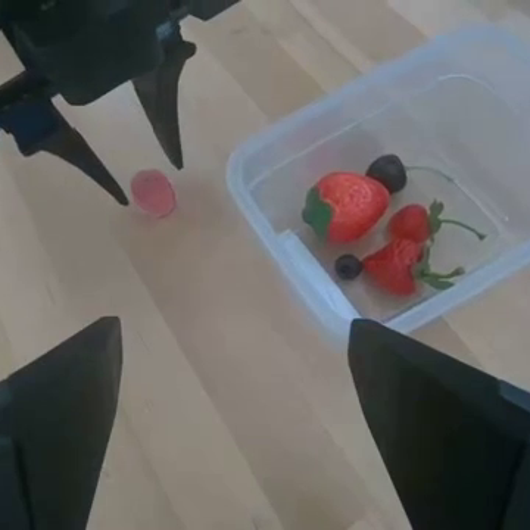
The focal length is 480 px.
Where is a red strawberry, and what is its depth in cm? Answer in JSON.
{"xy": [398, 264], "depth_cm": 28.2}
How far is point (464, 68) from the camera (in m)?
0.271
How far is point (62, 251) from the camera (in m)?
0.339
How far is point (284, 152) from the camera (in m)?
0.261
